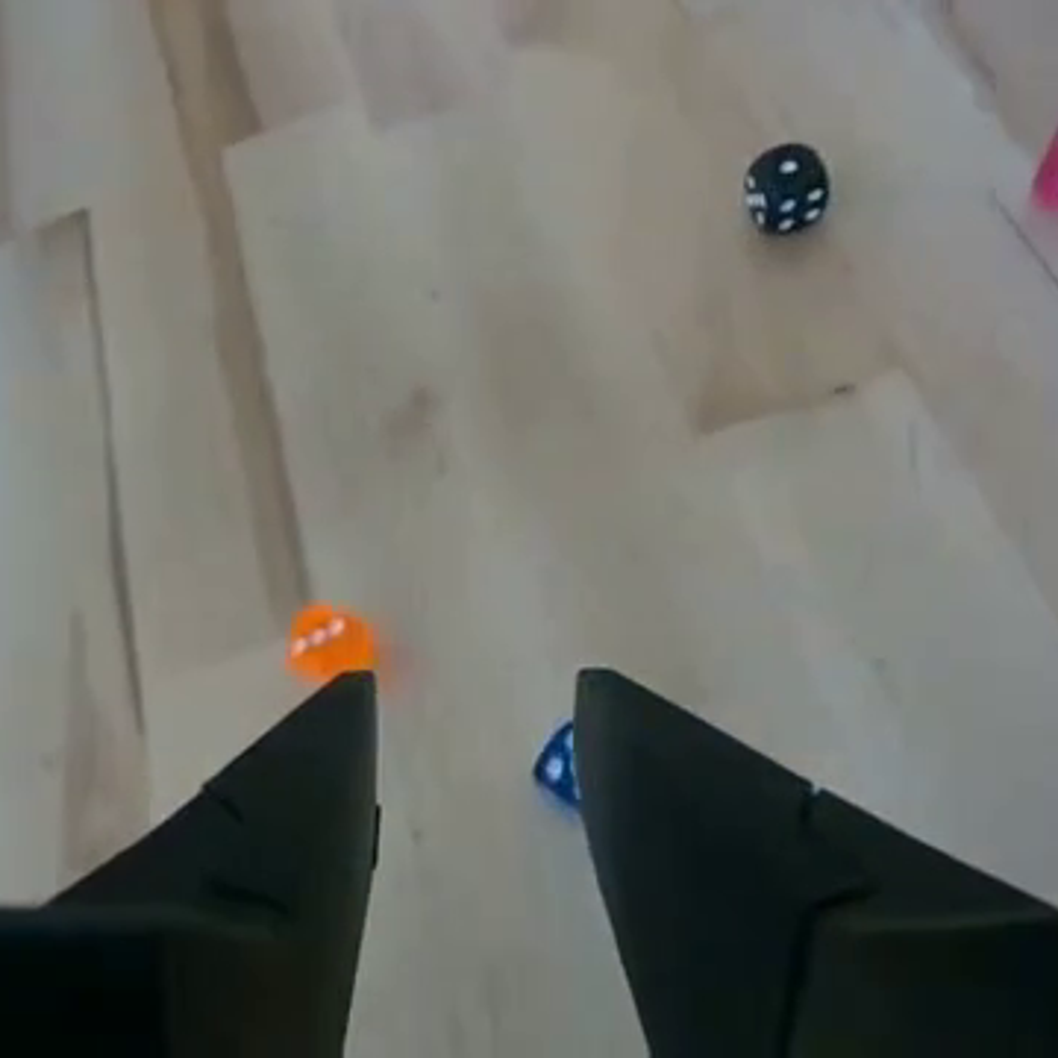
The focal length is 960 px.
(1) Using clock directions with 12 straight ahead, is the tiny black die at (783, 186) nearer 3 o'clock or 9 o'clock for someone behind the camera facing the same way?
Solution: 3 o'clock
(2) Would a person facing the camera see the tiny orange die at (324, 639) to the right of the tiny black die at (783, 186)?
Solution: yes
